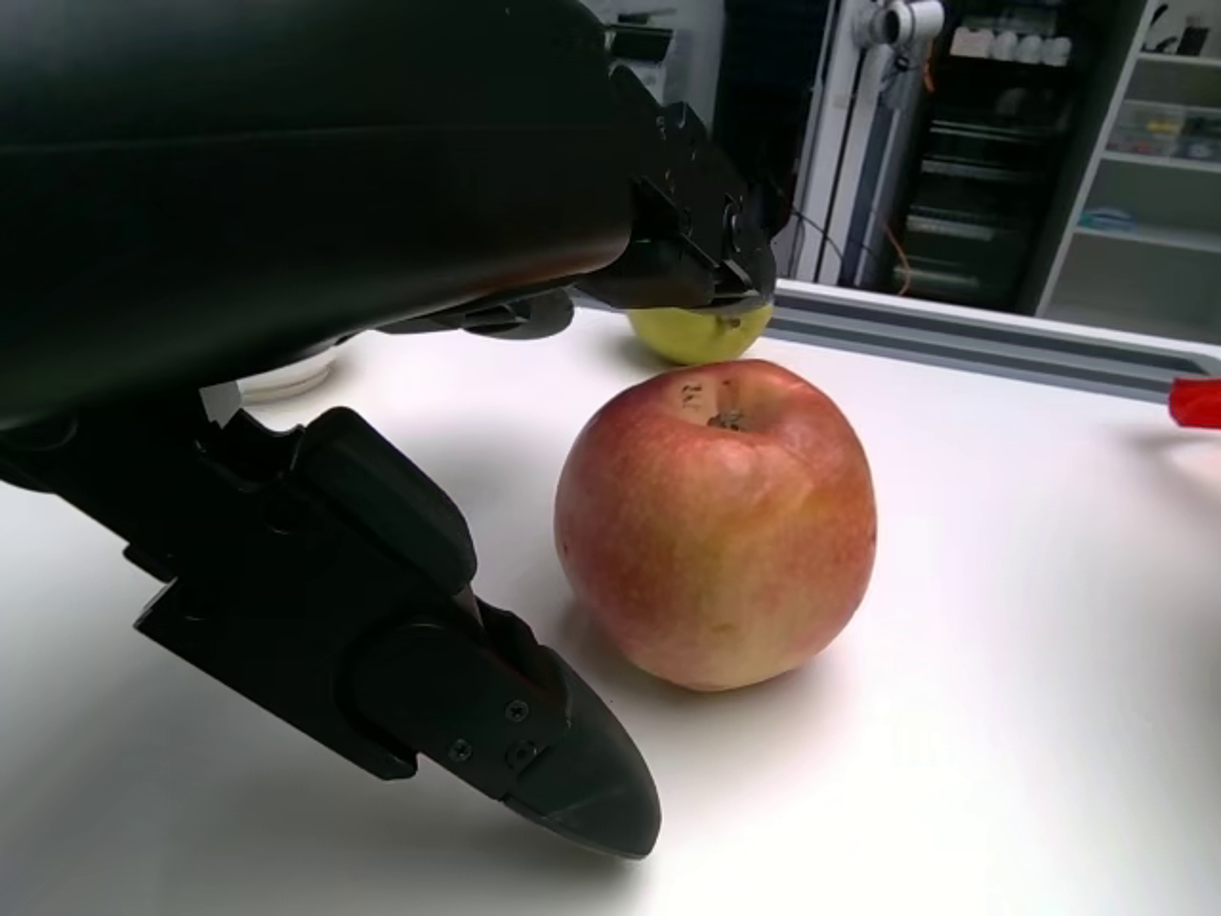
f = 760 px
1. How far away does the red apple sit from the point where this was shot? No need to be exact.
~126 mm
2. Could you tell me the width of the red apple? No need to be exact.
~61 mm
